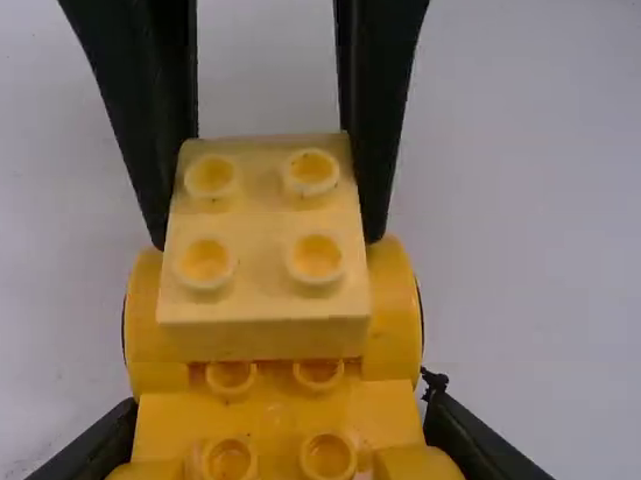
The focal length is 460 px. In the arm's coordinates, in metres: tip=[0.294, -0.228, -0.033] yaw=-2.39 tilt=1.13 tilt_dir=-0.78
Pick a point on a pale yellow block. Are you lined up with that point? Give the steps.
Pale yellow block: pixel (245, 311)
Spot straight below the gripper: (285, 420)
Gap right in the picture ≈ -0.002 m
Gap up in the picture ≈ 0.003 m
Picture right, in the arm's axes = (cos(yaw), sin(yaw)) = (cos(-2.39), sin(-2.39)) = (-0.731, -0.683)
Picture up, in the arm's axes = (-sin(yaw), cos(yaw)) = (0.683, -0.731)
Move = gap right * picture right + gap up * picture up = -0.002 * (-0.731, -0.683) + 0.003 * (0.683, -0.731) = (0.004, -0.001) m
New position = tip + move = (0.294, -0.228) + (0.004, -0.001) = (0.298, -0.229) m
Length of the move = sqrt(0.004^2 + (-0.001)^2) = 0.004 m
Lined up (within 0.02 m)? 0.004 < 0.02, so yes
